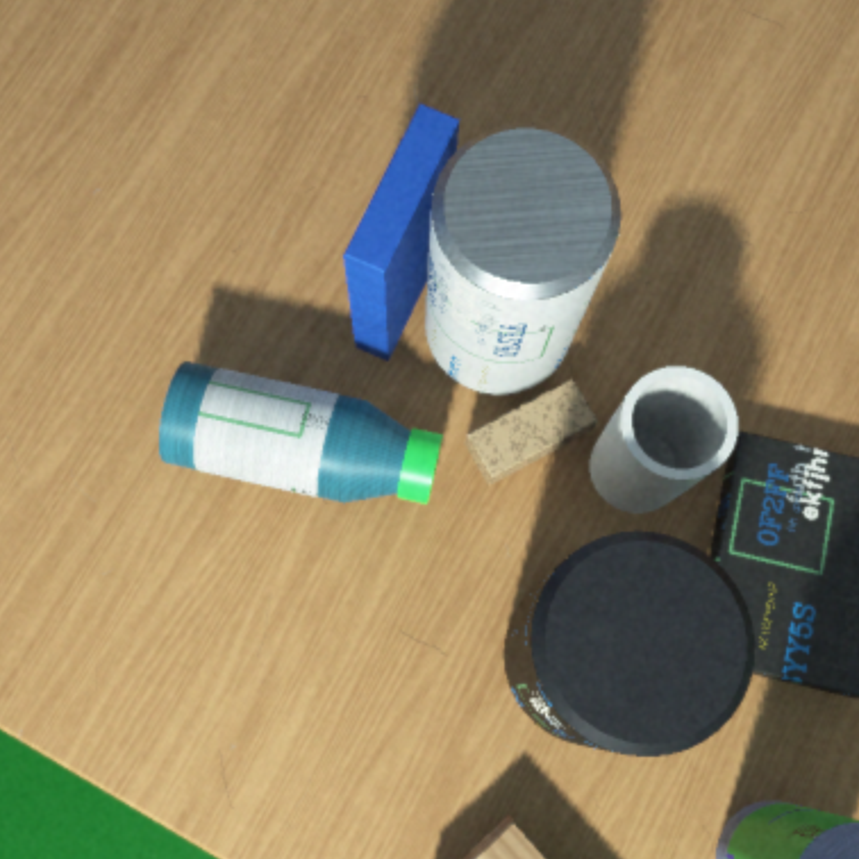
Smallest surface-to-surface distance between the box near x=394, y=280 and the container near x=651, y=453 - 10 centimetres
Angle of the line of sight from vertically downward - 15°
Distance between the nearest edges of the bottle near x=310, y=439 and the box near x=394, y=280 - 3 centimetres
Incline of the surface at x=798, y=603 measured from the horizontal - 0°
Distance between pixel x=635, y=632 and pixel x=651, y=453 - 14 centimetres
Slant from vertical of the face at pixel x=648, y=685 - 90°
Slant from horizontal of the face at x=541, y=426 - 0°
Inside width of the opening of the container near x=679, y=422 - 4 centimetres
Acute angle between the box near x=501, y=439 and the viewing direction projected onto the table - 56°
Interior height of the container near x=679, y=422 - 7 centimetres
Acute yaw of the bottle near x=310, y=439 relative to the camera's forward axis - 82°
